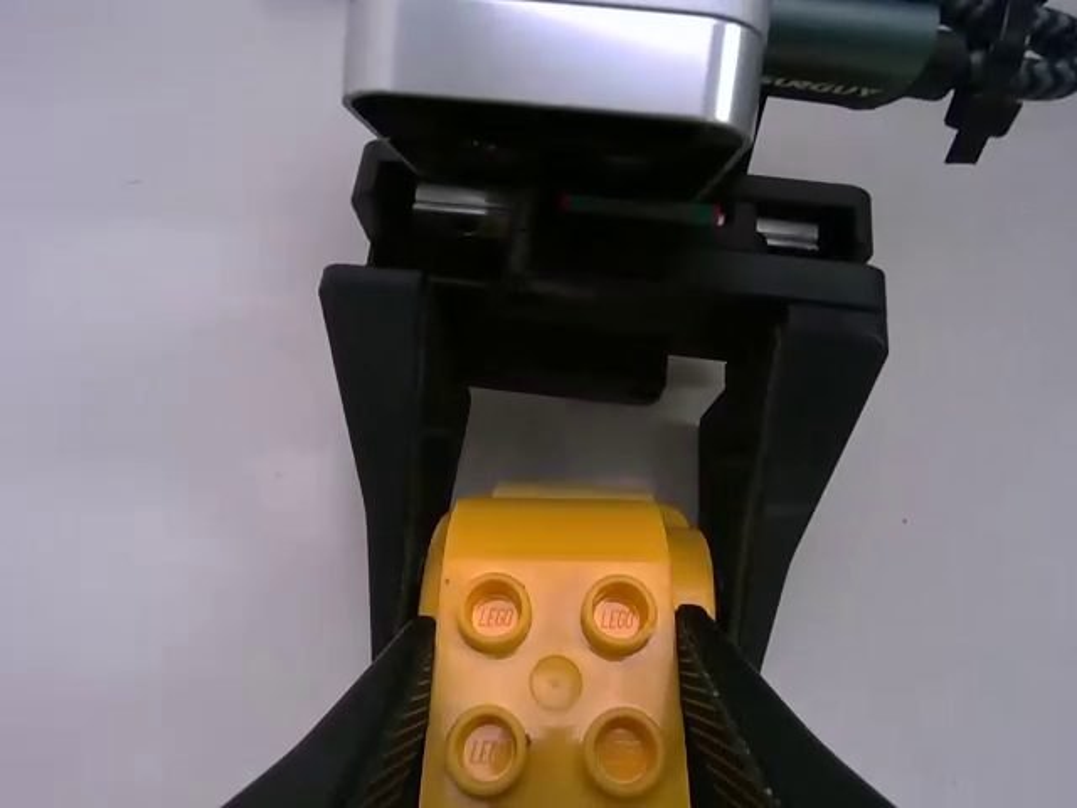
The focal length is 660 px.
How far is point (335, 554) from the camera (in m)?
0.159
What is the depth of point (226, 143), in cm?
26.7
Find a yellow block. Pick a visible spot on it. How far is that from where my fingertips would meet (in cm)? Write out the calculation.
Where the fingertips would meet: pixel (556, 648), depth: about 9.5 cm
Yellow block: pixel (556, 648), depth: about 8.4 cm
Forward = object depth - fingertip depth = 8.4 - 9.5 = -1.1 cm
Right of the fingertips: about 0.0 cm
Down from the fingertips: about -0.4 cm
Straight-line distance = sqrt(forward^2 + right^2 + down^2) = sqrt((-1.1)^2 + 0.0^2 + (-0.4)^2) = 1.2 cm
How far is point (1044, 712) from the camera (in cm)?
13.8
